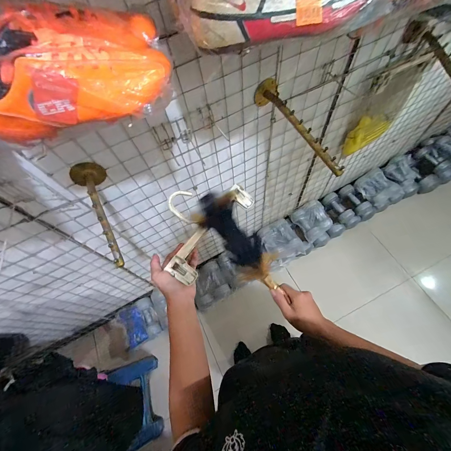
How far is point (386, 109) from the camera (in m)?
0.817
